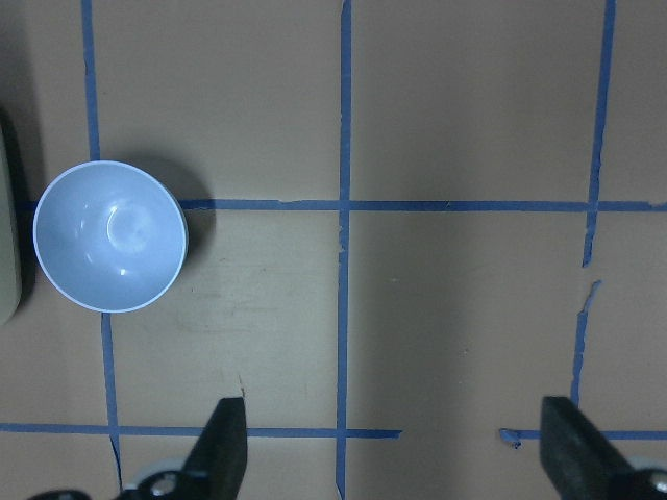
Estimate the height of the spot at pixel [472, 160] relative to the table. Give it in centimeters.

0.0 centimeters

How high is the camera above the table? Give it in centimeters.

47.3 centimeters

